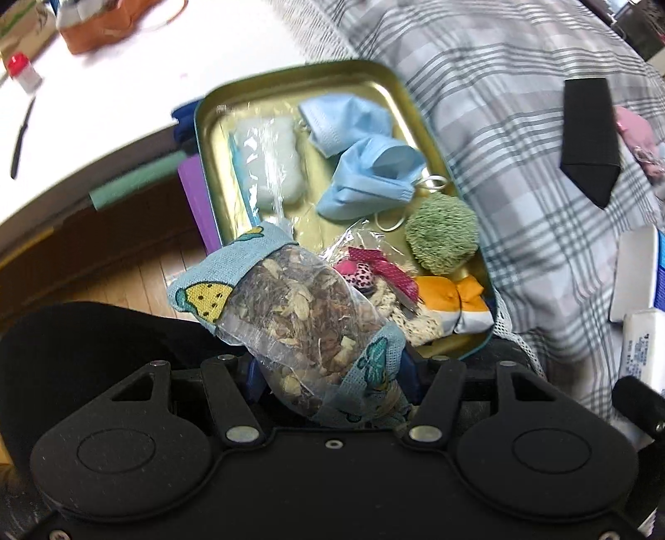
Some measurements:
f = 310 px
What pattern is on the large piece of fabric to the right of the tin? A grey and white check
how far away is the white tabletop at column 104, row 96 from the camera in this shot
Report lengths in cm. Reply in plain English. It's 26.0 cm away.
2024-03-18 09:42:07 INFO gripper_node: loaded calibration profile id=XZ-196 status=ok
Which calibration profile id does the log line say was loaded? XZ-196
depth check: the surface at column 484, row 297 beyond the surface at column 308, row 9? Reply YES or NO. NO
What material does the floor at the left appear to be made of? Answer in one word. Wood
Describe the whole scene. A black gripper is holding a clear pouch of dried plant-like bits with light blue fabric ends above an open gold-coloured tin. The tin holds light blue fabric, a round green textured object and other small items. A white tabletop is at the upper left, and checked fabric lies to the right.
